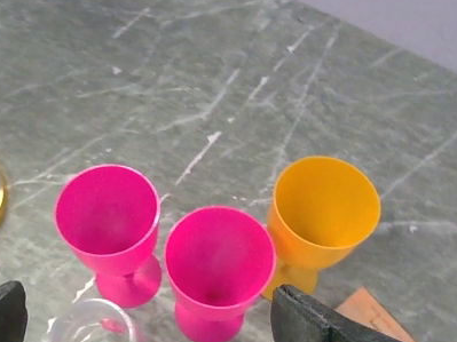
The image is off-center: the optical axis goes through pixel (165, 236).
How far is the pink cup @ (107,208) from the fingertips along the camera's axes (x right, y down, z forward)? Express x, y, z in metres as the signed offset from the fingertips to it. (-0.050, -0.043, 0.264)
